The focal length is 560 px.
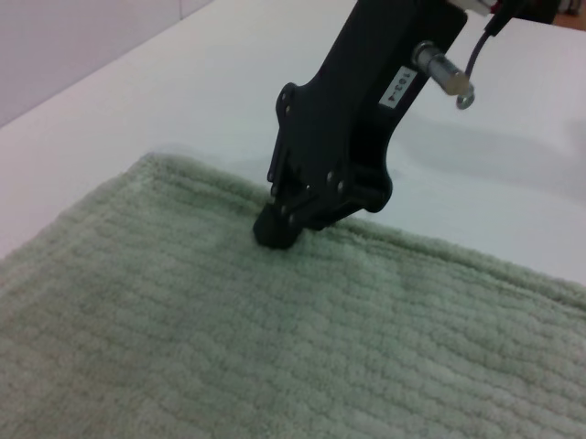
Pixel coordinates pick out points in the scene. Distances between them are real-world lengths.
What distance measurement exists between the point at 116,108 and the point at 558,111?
336 mm

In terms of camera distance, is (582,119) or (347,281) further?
(582,119)

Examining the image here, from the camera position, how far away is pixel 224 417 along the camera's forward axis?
221 millimetres

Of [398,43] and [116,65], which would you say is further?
[116,65]

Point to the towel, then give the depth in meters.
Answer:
[276,347], 0.246 meters

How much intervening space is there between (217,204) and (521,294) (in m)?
0.17

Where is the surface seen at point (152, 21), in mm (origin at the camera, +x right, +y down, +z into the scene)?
(-120, -179, 502)

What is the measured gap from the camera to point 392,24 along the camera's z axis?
0.22 meters

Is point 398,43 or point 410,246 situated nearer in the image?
point 398,43

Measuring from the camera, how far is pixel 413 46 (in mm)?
219

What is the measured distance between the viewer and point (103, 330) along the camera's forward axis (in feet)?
0.82

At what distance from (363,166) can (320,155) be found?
0.02 meters

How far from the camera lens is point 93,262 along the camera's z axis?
0.920ft

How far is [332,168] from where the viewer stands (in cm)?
24.4

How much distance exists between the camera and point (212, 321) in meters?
0.26

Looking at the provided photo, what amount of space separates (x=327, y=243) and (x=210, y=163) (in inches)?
4.27

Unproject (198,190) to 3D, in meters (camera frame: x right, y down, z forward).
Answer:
(-0.052, -0.018, 0.324)

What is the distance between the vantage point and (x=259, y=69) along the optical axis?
471 millimetres
